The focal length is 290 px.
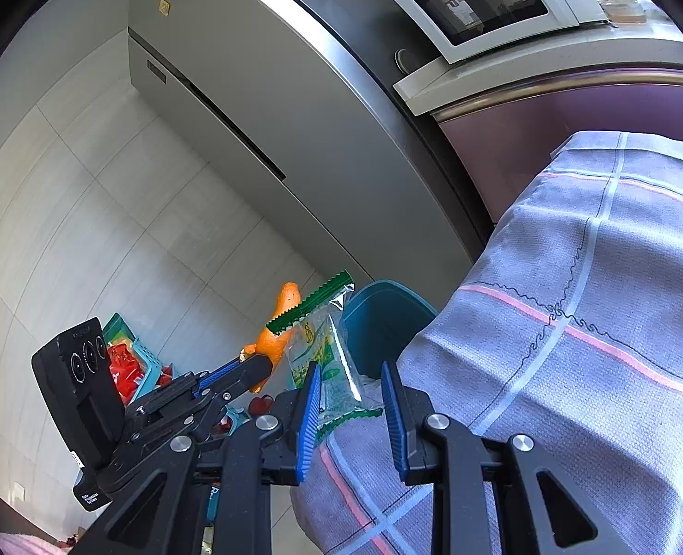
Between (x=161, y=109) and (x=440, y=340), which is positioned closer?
(x=440, y=340)

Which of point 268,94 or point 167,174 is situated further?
point 167,174

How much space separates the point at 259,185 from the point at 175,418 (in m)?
1.063

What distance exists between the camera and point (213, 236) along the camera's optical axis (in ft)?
4.095

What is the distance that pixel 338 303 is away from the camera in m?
0.146

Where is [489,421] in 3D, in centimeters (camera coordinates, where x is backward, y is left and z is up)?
(-11.6, -7.5, -7.2)

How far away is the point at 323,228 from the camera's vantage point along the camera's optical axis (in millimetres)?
1055

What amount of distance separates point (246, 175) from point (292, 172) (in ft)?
1.053

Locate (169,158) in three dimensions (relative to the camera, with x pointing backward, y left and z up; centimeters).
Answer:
(-109.2, 82.2, 58.4)

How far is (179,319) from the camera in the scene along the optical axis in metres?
1.177

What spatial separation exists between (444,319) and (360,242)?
0.793 m

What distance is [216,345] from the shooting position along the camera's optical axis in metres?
1.275

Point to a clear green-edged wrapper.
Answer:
(329, 350)

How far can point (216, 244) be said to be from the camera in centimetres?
125.9

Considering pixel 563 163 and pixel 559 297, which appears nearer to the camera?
pixel 559 297

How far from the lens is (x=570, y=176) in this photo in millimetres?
178

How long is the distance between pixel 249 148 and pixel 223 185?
1.482 feet

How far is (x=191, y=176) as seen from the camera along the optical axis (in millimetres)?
1162
